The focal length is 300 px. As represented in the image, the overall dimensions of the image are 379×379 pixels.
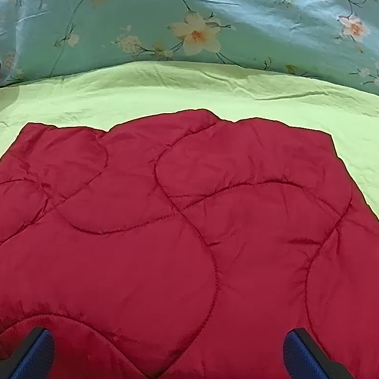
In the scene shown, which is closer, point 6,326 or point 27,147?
point 6,326

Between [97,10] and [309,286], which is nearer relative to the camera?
[309,286]

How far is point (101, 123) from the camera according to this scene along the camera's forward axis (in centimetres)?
53.6

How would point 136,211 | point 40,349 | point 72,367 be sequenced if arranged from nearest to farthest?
point 40,349 → point 72,367 → point 136,211

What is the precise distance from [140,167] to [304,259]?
169 millimetres

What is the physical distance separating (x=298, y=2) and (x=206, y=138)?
41.5 centimetres

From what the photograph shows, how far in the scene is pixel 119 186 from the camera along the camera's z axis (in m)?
0.264

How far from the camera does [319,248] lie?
0.677 feet

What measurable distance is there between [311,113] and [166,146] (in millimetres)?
336

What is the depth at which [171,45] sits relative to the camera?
58.5 cm

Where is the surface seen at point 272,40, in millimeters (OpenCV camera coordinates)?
(166, -299, 527)

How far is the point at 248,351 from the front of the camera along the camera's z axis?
0.495ft

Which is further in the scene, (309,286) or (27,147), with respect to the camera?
(27,147)

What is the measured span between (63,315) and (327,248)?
0.649 feet

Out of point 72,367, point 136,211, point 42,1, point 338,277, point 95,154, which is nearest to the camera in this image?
point 72,367

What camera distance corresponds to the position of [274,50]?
0.541m

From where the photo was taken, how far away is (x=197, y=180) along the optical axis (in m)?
0.259

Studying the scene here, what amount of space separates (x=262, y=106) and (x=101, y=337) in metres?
0.495

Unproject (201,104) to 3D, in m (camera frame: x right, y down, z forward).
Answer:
(0.024, -0.161, 0.553)

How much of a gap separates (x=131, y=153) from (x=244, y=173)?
0.389 ft

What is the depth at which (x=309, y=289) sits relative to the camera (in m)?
0.177

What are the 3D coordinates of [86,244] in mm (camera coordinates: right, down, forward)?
(-79, 40, 216)

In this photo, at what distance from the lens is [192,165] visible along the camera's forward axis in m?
0.276
